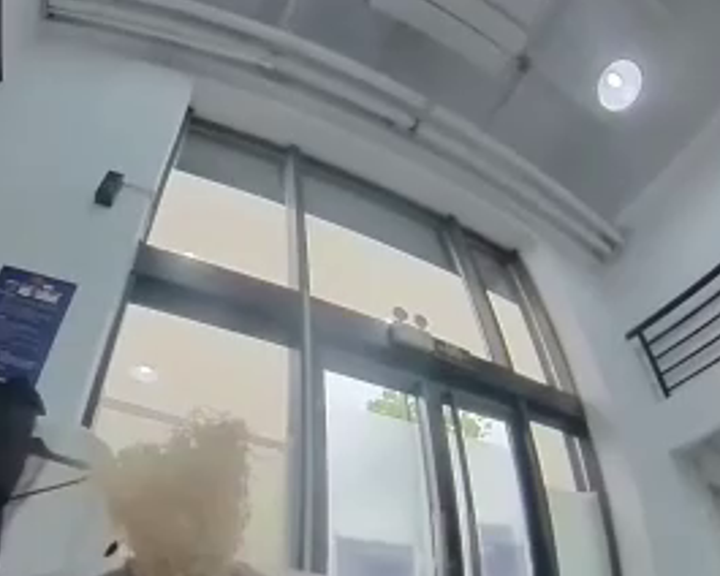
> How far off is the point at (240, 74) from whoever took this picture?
Its depth is about 302.8 cm.
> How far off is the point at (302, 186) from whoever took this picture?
Its depth is about 315.1 cm.
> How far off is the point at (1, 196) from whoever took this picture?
Its depth is about 127.3 cm.
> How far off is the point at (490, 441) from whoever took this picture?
Its depth is about 251.2 cm.
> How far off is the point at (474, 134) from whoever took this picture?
Its depth is about 376.1 cm.
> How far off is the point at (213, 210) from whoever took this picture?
Its depth is about 247.9 cm.
